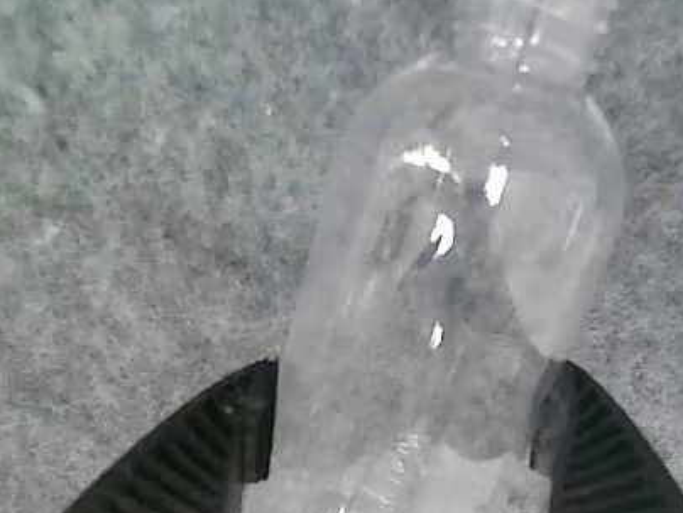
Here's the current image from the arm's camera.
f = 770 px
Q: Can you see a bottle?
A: Yes.
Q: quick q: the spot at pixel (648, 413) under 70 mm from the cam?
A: No.
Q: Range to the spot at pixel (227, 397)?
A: 117 mm.
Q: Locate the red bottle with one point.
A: Red bottle not found.
